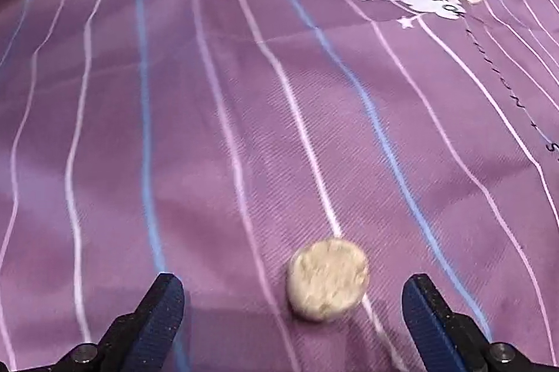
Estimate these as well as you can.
<question>Now determine: the pale beige round fruit seen at x=329, y=273 or the purple striped cloth seen at x=41, y=135, which is farther from the camera?</question>
<answer>the purple striped cloth</answer>
<question>Measure the width of the pale beige round fruit seen at x=329, y=273 from the image.</question>
<answer>approximately 3.2 cm</answer>
